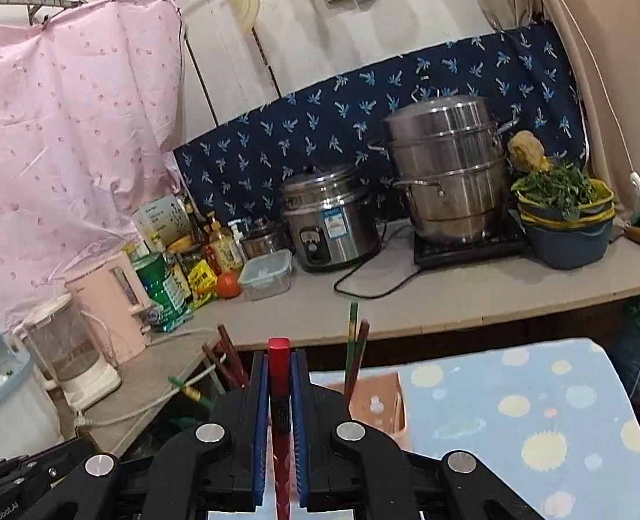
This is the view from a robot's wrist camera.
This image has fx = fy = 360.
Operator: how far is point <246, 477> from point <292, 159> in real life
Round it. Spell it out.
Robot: One hundred twenty centimetres
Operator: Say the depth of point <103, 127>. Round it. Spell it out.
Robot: Ninety-eight centimetres
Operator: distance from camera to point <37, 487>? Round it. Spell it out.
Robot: Eleven centimetres
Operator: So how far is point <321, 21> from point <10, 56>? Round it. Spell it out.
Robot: One hundred four centimetres
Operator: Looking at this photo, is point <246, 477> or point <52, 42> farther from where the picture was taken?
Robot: Point <52, 42>
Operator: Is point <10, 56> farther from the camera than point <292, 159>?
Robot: No
